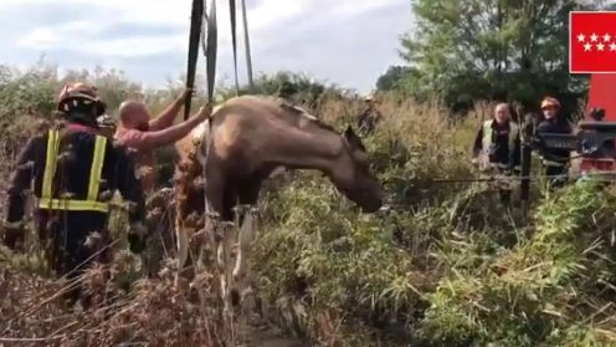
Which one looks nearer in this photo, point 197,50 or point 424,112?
point 197,50

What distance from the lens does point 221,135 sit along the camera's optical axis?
886 centimetres

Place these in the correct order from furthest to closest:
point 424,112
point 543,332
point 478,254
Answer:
1. point 424,112
2. point 478,254
3. point 543,332

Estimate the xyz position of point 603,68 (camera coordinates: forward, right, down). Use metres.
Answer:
(8.47, 2.10, -0.75)

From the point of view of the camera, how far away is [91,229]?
19.7 ft

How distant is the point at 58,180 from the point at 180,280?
1.39m

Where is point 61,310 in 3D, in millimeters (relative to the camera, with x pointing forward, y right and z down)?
(4809, -994, 551)

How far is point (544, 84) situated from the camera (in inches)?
1848

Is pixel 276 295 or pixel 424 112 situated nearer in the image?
pixel 276 295

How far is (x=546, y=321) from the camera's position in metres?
7.12

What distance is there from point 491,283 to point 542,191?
5.12 feet

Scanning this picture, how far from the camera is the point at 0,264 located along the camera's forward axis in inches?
190

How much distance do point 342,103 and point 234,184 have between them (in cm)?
489

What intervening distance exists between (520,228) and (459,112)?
380 inches

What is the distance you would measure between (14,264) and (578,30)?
4824 millimetres

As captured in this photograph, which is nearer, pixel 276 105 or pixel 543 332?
pixel 543 332

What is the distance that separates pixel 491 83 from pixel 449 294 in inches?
1622

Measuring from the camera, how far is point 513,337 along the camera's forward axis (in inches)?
274

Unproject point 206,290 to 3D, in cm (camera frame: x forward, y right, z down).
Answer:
(493, -42, 48)

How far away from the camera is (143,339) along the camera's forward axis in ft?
15.5

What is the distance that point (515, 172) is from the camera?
406 inches

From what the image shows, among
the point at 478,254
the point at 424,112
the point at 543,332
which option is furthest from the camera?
the point at 424,112

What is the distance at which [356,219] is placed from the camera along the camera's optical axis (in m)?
8.84
